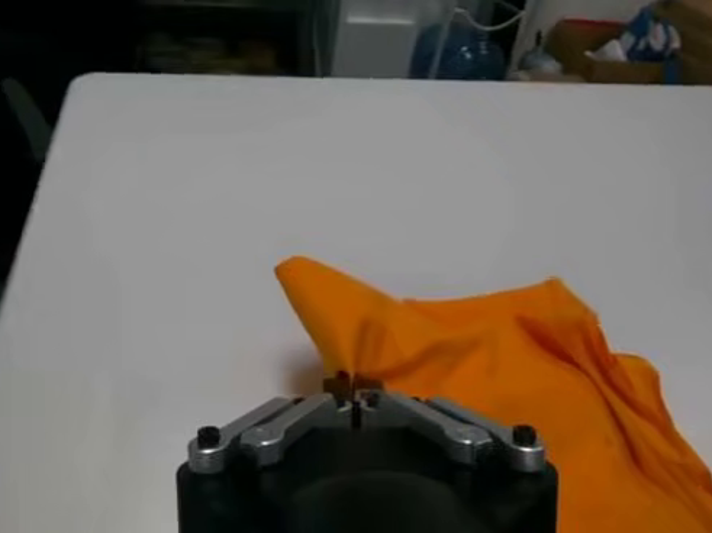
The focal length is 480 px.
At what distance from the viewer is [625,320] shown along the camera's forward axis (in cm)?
40.5

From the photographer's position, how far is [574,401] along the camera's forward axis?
0.305 m

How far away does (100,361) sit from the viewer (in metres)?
0.303

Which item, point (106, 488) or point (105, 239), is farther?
point (105, 239)

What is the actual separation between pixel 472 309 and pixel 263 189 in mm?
219

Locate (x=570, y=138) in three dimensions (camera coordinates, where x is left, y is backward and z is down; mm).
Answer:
(-259, -591, -155)

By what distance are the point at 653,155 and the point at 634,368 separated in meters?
0.362

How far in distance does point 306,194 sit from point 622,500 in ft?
1.084

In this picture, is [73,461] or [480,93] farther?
[480,93]

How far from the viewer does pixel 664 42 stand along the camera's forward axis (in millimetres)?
2017

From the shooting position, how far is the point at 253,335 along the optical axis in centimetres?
33.6

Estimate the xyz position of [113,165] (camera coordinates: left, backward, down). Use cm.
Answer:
(22.6, -42.9, -9.4)

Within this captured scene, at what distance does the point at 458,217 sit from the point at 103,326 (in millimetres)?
318

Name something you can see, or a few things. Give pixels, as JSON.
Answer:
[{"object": "cloth", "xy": [498, 370]}]

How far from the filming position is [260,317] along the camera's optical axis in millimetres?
348

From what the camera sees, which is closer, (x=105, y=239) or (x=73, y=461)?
(x=73, y=461)

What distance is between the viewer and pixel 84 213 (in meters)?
0.386

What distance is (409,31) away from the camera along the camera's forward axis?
1643 millimetres
